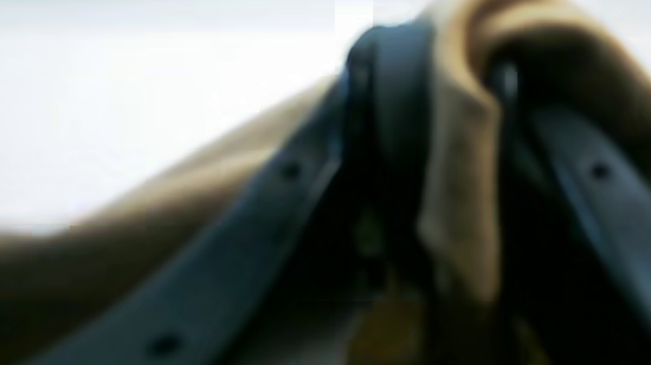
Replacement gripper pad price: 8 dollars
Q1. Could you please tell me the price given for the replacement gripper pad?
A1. 8 dollars

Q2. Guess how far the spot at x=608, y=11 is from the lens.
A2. 55.8 centimeters

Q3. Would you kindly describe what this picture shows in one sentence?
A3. A blurry close-up shows dark grey gripper parts with folded tan material draped around them against a bright white background.

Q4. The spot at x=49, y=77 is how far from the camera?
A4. 54.0 centimeters

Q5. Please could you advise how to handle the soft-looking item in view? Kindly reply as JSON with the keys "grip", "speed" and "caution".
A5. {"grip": "gentle but secure pinch on a fold", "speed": "slow and steady", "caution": "avoid tugging sharply or letting it snag on the gripper"}

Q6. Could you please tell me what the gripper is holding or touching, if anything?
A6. The gripper appears to be holding a piece of tan, fabric-like material.

